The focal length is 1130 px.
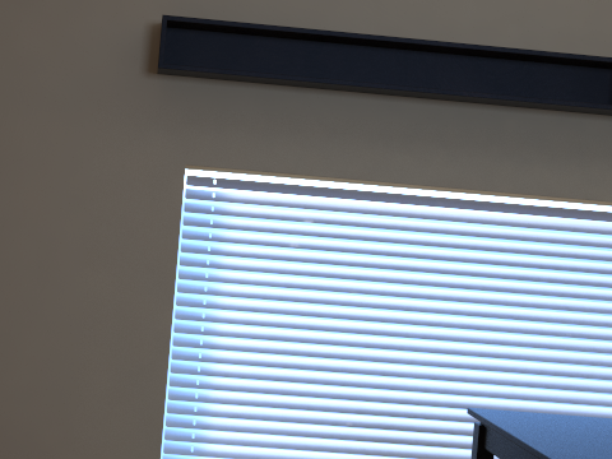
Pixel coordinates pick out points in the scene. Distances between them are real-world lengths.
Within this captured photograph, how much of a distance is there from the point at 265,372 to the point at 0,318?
1228mm

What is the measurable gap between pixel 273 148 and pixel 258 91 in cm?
25

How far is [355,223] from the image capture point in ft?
16.9

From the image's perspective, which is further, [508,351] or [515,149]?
[508,351]

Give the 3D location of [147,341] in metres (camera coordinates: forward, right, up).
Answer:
(4.66, -0.66, -0.46)

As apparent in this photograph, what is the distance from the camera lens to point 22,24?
4.56 metres

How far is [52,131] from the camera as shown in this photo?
4.59 m

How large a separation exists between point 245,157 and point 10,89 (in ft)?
3.32

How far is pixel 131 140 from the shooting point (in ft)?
15.2

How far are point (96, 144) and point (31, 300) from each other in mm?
696

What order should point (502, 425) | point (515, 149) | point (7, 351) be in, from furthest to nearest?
1. point (515, 149)
2. point (7, 351)
3. point (502, 425)

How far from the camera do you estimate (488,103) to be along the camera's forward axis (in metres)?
4.83

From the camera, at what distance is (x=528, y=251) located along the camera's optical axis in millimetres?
5252

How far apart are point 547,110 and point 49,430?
8.16ft

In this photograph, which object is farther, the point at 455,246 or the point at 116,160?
the point at 455,246

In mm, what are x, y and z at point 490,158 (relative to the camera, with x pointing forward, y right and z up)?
(4864, 774, 301)

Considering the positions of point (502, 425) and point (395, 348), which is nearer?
point (502, 425)

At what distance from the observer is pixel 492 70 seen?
4.83 meters

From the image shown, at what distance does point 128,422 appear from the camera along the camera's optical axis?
466cm

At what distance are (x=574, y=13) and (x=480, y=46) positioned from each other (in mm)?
542

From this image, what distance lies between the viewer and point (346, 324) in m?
5.16

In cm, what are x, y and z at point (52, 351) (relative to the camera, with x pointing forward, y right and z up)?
(461, -104, -50)

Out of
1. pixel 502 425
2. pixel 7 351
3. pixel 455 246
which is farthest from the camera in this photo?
pixel 455 246
